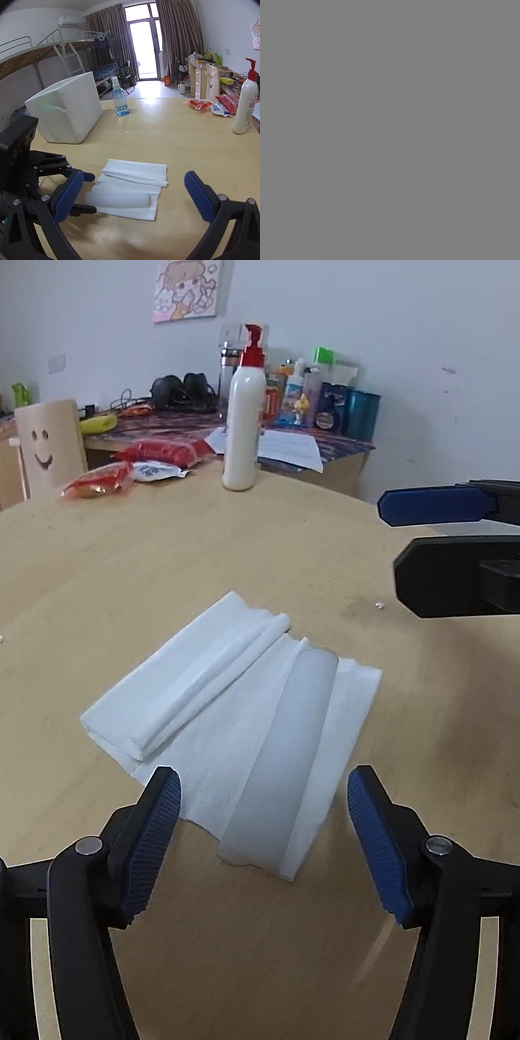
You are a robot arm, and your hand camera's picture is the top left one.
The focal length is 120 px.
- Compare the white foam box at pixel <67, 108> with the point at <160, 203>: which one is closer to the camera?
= point at <160, 203>
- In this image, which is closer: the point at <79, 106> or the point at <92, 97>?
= point at <79, 106>
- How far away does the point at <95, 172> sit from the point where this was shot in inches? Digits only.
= 9.0
